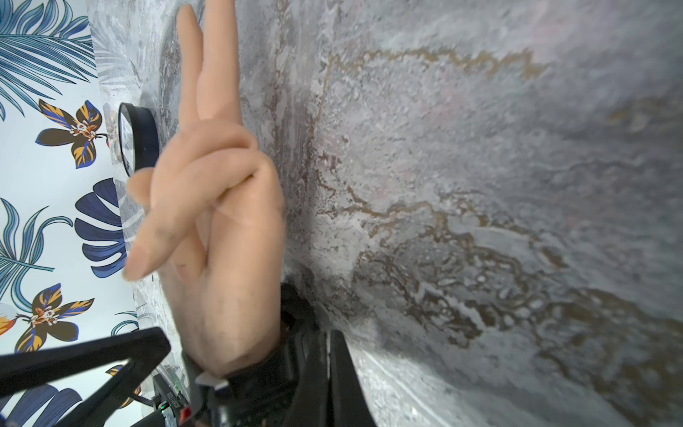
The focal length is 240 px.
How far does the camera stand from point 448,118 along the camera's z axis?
0.079 metres

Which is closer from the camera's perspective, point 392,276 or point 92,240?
point 392,276

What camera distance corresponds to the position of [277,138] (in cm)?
13.6

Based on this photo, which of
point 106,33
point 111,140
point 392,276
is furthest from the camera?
point 111,140

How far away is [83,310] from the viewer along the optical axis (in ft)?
1.716

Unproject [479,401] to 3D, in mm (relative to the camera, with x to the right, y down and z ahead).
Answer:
(51, 61, 81)

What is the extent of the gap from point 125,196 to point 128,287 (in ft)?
0.860

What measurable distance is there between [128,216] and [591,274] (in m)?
0.575

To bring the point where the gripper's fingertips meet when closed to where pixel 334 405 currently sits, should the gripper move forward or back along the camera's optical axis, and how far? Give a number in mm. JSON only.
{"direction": "back", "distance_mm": 34}

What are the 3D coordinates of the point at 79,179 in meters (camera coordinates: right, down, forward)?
(-0.531, -0.058, 0.503)

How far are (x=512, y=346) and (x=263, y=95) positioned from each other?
155 millimetres

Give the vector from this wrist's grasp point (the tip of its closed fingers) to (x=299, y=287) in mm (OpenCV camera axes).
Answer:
(-19, -9, 41)

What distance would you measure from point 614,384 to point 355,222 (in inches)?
3.33

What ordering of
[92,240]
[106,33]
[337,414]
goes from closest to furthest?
[337,414], [106,33], [92,240]

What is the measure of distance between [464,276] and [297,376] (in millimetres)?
86

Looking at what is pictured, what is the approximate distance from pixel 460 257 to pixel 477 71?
0.055m

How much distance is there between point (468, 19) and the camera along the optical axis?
7.3 centimetres

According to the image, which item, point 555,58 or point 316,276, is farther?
point 316,276

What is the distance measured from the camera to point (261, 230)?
10.2 cm

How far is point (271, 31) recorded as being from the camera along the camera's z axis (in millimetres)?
130

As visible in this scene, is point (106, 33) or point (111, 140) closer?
point (106, 33)

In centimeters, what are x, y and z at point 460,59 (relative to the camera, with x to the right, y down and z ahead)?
(4.1, -4.4, 7.5)

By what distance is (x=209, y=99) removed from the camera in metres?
0.111

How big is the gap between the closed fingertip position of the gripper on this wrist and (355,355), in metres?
0.026

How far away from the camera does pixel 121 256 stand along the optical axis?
559mm

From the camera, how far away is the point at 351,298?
11.2 centimetres

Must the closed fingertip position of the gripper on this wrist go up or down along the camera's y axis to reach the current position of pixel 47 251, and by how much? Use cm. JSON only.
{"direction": "down", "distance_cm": 2.9}
